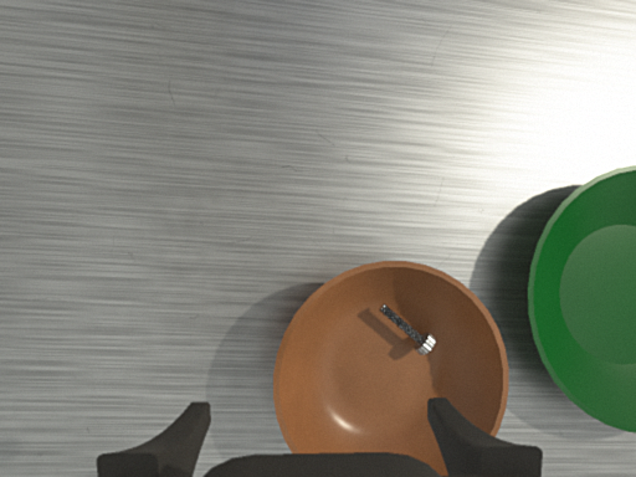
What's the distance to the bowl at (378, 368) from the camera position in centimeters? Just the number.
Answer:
24.2
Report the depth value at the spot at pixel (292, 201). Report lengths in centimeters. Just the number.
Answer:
24.4
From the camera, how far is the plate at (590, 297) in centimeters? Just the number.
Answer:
26.0
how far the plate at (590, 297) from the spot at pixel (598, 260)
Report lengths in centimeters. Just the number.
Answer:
2.2
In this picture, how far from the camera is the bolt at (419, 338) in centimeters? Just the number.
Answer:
23.5
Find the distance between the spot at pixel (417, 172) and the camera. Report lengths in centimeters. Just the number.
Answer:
25.4
